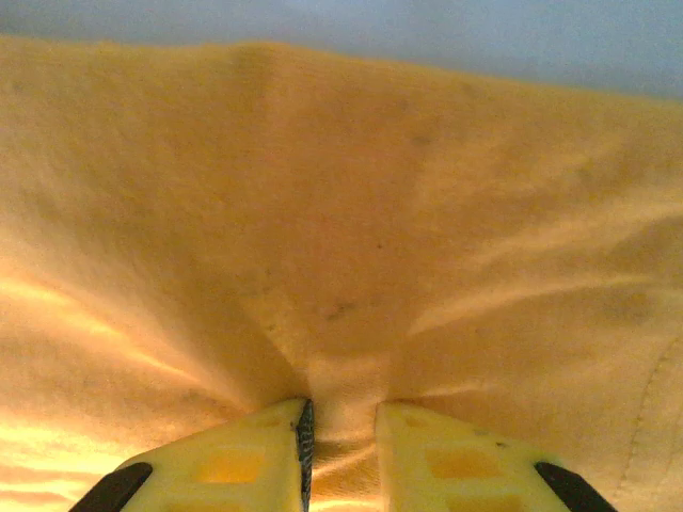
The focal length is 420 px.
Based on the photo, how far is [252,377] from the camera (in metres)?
0.085

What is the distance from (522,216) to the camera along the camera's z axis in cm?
6.9

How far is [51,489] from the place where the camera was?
10.7 centimetres

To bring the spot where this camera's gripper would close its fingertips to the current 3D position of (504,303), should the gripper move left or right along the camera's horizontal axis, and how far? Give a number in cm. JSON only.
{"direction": "right", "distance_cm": 3.1}

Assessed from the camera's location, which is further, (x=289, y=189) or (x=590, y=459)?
(x=590, y=459)

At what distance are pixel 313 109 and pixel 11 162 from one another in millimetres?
48

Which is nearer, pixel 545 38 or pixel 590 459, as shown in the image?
pixel 545 38

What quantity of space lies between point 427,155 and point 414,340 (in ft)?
0.121

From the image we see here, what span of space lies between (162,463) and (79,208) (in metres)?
0.043

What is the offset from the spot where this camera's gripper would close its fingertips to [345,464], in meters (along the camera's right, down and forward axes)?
(0.000, 0.013, 0.005)

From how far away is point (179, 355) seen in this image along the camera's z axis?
8.3cm

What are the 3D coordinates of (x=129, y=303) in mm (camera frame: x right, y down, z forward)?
(-38, 8, 75)

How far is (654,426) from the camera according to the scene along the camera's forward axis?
93 millimetres

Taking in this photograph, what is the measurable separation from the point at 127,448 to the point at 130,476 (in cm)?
3.9

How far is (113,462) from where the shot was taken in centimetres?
9.7

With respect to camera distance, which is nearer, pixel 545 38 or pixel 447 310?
pixel 545 38

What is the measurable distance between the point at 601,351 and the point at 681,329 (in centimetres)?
1.6

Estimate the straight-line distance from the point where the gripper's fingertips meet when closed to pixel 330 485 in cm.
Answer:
2.1

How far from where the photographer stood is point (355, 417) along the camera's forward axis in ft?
0.300

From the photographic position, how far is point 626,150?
65 millimetres

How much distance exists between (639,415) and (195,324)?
9.7cm

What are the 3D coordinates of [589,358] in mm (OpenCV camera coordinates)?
(50, 20, 84)

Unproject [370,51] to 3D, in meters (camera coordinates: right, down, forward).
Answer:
(0.004, -0.030, 0.060)

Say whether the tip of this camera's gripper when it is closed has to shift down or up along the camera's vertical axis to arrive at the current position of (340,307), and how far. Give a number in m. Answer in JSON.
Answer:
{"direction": "up", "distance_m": 0.027}

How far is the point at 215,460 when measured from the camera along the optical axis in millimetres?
69
